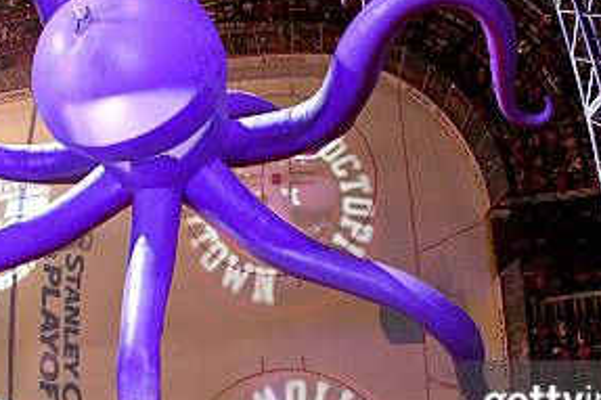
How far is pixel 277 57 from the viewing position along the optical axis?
741cm

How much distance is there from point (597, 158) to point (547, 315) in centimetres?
127

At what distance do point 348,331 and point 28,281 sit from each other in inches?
97.2

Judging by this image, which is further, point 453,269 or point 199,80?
point 453,269

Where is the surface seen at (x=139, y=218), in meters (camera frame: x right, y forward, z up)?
(-0.88, 4.79, -0.11)

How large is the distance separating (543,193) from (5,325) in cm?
432

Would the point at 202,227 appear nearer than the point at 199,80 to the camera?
No

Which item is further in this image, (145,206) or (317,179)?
(317,179)

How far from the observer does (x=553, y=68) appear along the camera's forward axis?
745cm

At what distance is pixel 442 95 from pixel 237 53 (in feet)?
5.87

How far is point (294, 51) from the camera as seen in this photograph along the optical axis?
747 centimetres

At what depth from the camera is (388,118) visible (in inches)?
267

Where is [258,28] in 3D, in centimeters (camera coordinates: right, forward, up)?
(-35, 759, 145)

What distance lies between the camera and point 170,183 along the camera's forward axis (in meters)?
4.79

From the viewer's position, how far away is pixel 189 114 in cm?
430

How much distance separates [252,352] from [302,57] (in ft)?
8.75

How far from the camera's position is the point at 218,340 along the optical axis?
606 centimetres

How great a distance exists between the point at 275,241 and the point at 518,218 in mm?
2869

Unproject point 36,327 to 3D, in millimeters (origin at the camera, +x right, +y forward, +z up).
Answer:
(-1949, 6447, -952)

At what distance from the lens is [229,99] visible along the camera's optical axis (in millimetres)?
5489

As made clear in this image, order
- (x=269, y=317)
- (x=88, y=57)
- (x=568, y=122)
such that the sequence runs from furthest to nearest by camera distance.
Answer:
(x=568, y=122), (x=269, y=317), (x=88, y=57)

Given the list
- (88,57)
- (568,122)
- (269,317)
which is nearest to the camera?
(88,57)

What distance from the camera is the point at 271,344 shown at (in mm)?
5977
